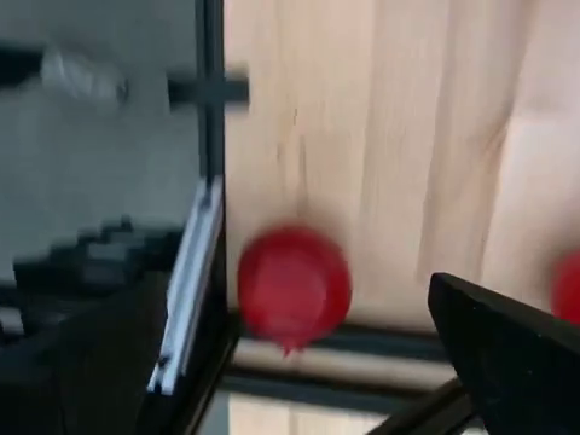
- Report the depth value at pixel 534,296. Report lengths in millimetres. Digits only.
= 289
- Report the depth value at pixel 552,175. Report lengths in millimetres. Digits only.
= 266
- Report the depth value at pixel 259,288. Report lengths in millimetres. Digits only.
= 242
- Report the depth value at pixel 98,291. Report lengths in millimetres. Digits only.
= 327
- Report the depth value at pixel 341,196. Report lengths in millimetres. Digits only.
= 287
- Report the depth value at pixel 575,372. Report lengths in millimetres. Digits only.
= 66
